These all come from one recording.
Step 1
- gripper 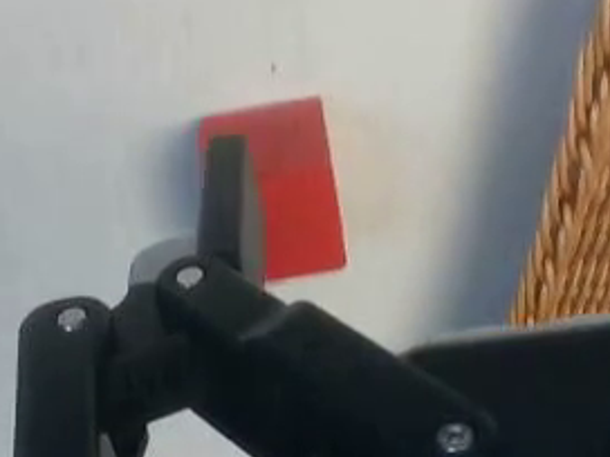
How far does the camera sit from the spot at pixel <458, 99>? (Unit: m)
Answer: 0.540 metres or so.
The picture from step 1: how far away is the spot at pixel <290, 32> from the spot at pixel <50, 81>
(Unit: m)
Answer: About 0.093 metres.
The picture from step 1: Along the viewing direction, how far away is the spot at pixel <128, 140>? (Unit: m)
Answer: 0.541 metres from the camera.
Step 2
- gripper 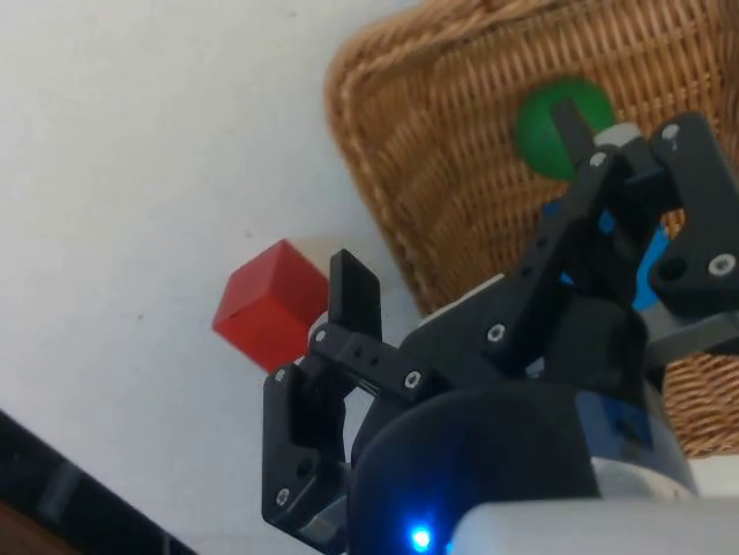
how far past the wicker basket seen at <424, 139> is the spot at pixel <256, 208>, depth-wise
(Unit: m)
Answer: Just about 0.068 metres.
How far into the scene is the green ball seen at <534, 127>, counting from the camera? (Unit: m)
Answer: It's 0.320 metres away.
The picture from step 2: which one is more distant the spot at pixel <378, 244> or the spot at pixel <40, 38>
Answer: The farther one is the spot at pixel <378, 244>.
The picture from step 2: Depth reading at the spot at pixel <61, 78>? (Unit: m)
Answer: About 0.366 metres.
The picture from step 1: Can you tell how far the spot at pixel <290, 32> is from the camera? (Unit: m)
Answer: Around 0.520 metres.
